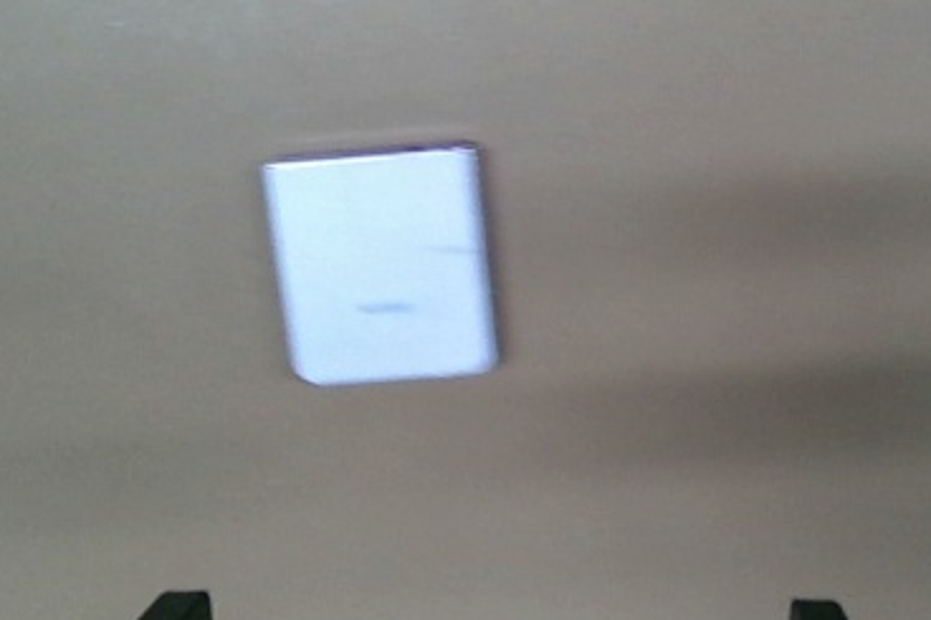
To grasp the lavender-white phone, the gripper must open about 3.2 inches.
